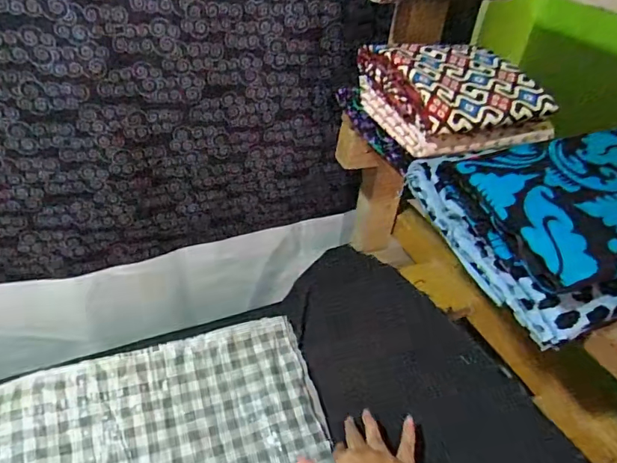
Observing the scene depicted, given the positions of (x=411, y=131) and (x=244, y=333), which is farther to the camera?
(x=244, y=333)

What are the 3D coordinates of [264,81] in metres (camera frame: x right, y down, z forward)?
(-0.060, -0.204, 0.631)

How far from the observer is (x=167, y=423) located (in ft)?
1.63

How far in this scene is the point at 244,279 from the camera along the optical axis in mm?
827

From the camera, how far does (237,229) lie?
0.77m

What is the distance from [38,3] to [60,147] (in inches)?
6.51

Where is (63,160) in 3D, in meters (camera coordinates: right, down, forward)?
(-0.304, -0.088, 0.569)

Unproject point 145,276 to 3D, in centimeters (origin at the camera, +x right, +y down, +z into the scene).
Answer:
(-28.0, 7.6, 79.5)

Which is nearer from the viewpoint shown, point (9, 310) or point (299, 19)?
point (299, 19)

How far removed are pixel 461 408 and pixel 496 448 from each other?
5.5 centimetres

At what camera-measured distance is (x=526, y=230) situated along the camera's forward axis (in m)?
0.36

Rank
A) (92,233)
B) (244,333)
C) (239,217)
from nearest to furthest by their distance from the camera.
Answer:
(244,333)
(92,233)
(239,217)

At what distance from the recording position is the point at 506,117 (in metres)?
0.49

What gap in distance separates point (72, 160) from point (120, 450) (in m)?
0.34

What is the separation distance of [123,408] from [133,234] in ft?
0.88

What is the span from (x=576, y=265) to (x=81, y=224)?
57.6 cm

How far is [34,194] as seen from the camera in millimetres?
582

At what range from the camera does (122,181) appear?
24.40 inches

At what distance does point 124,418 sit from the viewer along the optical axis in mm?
488

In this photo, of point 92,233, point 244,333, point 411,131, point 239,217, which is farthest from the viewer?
point 239,217

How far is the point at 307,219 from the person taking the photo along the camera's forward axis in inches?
33.08

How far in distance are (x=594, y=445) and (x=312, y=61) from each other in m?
0.57

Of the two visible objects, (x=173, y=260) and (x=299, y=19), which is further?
(x=173, y=260)
